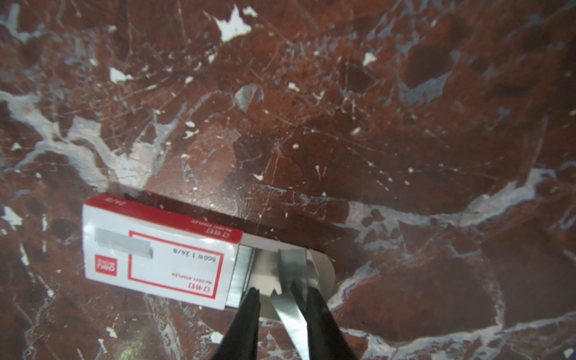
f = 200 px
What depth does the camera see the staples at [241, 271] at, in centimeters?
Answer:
About 9.7 cm.
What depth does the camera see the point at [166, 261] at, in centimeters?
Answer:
About 9.5 cm.
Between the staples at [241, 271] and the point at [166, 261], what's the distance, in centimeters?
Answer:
About 3.5 cm.
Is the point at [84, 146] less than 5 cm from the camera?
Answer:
No.
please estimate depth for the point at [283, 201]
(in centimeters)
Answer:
About 9.6 cm.
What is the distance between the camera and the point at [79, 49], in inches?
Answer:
About 3.1 in.
